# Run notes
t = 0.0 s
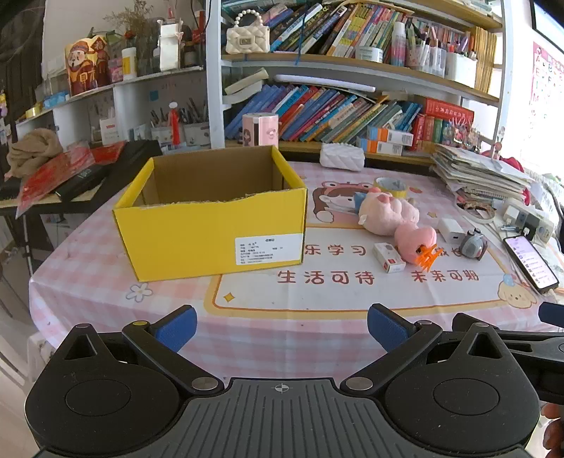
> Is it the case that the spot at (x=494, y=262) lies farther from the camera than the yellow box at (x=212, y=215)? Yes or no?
Yes
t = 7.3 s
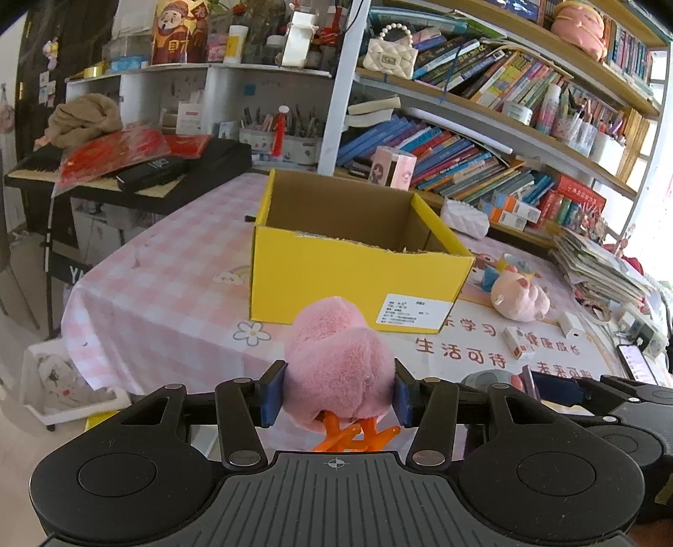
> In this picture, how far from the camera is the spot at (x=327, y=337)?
~5.1 inches
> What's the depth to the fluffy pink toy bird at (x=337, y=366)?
~4.6 inches
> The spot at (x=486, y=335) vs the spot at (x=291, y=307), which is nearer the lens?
The spot at (x=291, y=307)
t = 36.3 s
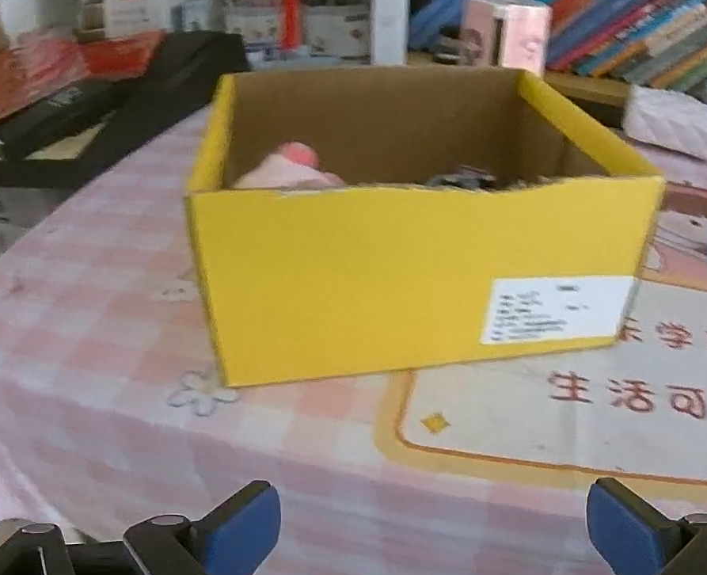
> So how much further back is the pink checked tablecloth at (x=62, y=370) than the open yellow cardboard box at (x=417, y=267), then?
~1.9 inches
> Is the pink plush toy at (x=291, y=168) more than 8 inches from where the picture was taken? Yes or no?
Yes
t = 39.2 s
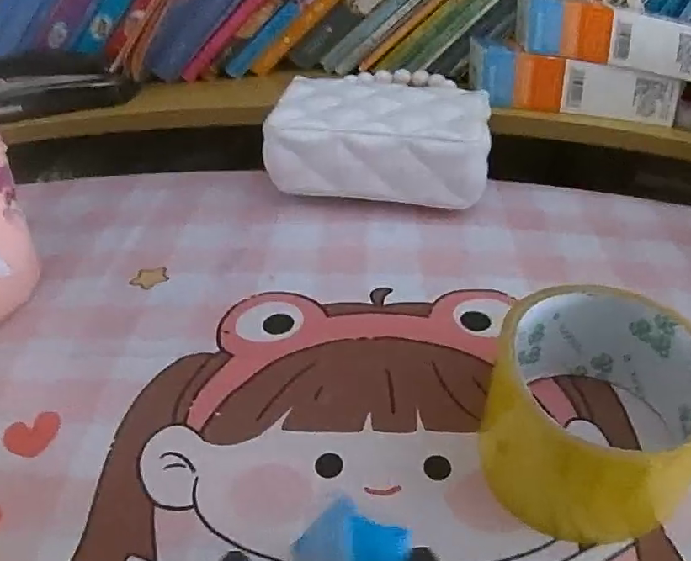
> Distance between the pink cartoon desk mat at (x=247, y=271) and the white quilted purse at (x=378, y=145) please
~3.8 inches
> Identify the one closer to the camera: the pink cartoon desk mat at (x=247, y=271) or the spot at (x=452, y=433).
The spot at (x=452, y=433)
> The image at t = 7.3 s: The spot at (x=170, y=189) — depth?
~22.7 inches
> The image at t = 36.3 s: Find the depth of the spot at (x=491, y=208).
~10.7 inches
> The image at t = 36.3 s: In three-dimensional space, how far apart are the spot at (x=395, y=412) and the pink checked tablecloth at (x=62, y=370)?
~8.2 inches
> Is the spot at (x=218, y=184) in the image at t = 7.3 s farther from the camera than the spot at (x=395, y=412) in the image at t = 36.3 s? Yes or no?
Yes
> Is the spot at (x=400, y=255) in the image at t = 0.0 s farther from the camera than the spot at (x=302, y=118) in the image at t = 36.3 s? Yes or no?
No
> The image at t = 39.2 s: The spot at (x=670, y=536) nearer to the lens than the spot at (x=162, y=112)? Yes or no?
Yes
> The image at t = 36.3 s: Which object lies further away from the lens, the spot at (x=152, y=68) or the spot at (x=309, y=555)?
The spot at (x=152, y=68)
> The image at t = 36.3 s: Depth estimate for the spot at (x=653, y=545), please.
~3.5 inches
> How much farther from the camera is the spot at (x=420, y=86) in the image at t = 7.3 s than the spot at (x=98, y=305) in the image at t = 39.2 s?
13.4 inches
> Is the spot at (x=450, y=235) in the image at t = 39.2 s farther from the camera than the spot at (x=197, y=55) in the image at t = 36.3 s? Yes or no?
No
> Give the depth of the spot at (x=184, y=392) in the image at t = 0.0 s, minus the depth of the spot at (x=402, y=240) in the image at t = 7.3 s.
-17.6 inches
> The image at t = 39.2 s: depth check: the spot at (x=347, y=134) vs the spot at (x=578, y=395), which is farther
The spot at (x=347, y=134)
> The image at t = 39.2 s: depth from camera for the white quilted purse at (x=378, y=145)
~12.9 inches
